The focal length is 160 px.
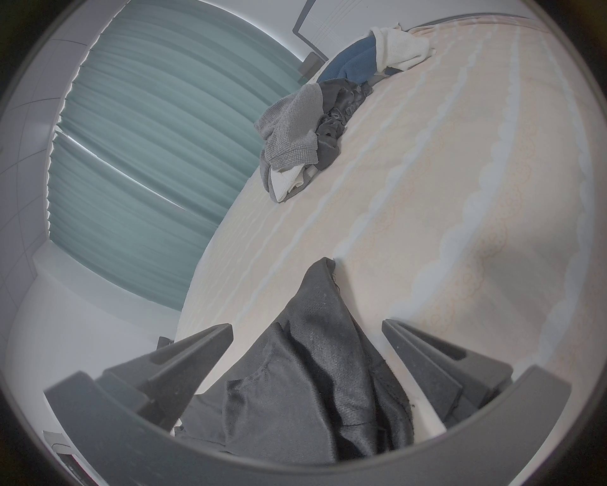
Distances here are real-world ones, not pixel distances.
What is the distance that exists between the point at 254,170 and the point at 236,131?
0.371 m

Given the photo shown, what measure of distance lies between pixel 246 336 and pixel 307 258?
141 millimetres

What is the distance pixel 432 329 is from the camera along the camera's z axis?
69 mm

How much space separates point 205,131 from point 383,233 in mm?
1582

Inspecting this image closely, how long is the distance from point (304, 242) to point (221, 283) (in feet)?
1.064

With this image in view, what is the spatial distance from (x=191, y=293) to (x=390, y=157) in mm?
1196

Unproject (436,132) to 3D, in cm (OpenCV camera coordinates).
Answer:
(12.9, -10.6, 11.1)

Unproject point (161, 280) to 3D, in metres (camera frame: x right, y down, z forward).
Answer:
(-1.827, 0.478, 1.678)

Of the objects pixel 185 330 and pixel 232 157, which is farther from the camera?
pixel 232 157

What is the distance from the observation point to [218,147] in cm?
118.0

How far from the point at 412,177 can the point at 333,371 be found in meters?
0.161

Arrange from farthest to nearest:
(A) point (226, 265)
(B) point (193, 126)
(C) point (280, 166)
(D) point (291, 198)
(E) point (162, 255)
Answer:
1. (E) point (162, 255)
2. (B) point (193, 126)
3. (A) point (226, 265)
4. (D) point (291, 198)
5. (C) point (280, 166)

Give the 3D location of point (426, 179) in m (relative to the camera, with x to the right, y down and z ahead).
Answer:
(0.099, -0.052, 0.108)

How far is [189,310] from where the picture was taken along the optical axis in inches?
27.68

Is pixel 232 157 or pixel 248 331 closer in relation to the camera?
pixel 248 331

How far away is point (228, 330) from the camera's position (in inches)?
3.41

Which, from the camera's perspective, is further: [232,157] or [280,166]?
[232,157]

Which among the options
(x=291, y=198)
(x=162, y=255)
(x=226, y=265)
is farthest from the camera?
(x=162, y=255)

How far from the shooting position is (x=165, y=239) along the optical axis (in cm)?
145.1

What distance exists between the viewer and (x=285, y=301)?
17.5cm

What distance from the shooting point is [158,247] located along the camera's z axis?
4.806ft

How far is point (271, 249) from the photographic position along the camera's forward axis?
261mm

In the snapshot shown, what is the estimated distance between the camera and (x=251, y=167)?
1359mm
